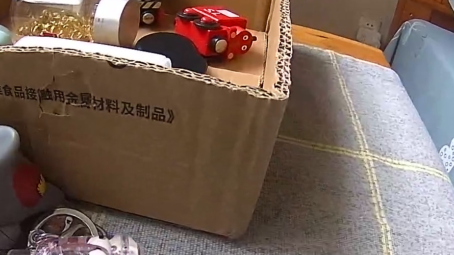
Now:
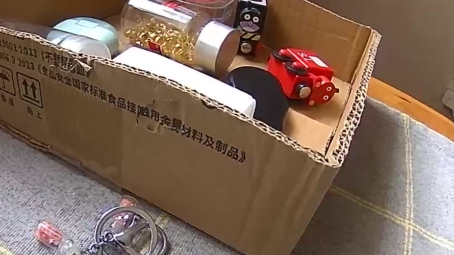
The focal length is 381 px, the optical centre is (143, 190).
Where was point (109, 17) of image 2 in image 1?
[0, 20]
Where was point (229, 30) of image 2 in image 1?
[126, 0]
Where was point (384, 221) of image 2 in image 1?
[340, 158]
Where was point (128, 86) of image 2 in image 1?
[22, 69]
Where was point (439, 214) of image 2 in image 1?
[393, 138]
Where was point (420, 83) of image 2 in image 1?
[331, 27]
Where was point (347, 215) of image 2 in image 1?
[299, 161]
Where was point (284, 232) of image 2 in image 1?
[240, 192]
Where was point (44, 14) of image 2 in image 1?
out of view
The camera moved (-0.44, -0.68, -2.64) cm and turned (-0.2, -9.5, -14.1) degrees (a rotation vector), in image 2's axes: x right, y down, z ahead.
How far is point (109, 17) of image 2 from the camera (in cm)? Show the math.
Same point in image 1: (0, 20)
Lens distortion: too large to triangulate
Estimated depth ≈ 35.4 cm
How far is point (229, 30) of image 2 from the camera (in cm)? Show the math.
Same point in image 1: (126, 0)
Lens distortion: too large to triangulate
Estimated depth ≈ 25.8 cm
